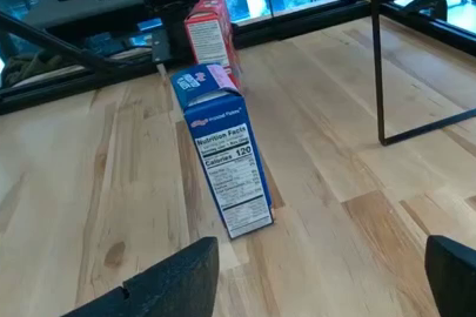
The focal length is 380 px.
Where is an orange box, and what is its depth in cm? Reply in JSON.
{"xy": [208, 20], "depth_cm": 43.4}
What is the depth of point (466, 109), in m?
0.415
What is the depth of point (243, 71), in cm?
61.4
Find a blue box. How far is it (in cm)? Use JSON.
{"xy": [210, 101], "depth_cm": 24.8}
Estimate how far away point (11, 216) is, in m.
0.402
